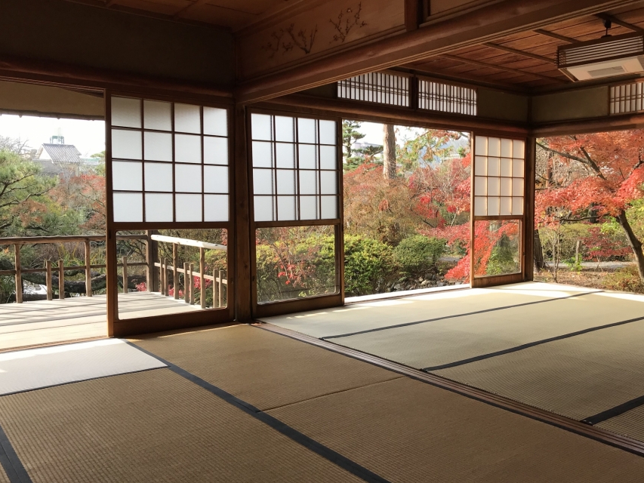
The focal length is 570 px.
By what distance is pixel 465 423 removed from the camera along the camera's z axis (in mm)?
2658

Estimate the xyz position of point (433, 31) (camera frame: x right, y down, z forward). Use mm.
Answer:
(604, -1136, 3049)

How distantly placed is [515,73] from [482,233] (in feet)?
9.84

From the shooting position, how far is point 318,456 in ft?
7.58

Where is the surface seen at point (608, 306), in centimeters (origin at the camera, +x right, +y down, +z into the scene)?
(290, 65, 566)

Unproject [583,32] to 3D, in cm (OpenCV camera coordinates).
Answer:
(227, -182, 487)

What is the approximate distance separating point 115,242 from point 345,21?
2390mm

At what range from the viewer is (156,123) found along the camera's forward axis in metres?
4.71

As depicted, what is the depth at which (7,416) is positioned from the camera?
2.78 metres

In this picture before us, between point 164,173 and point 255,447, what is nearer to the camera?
point 255,447

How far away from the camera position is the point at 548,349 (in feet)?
13.0

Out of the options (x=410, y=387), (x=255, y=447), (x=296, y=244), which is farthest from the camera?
(x=296, y=244)

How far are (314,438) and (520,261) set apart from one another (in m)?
6.03

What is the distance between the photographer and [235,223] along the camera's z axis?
5.10 meters

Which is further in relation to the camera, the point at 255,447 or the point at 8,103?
the point at 8,103

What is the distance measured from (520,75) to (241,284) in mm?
4118

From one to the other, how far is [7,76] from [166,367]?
2.29 meters

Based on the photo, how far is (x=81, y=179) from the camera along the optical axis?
32.6ft

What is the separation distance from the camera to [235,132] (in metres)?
5.06

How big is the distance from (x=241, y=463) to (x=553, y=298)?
4.84 meters

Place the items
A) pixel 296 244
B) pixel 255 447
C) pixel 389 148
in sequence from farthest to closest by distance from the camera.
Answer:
pixel 389 148
pixel 296 244
pixel 255 447

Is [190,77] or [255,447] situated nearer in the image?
[255,447]

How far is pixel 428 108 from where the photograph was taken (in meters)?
6.53
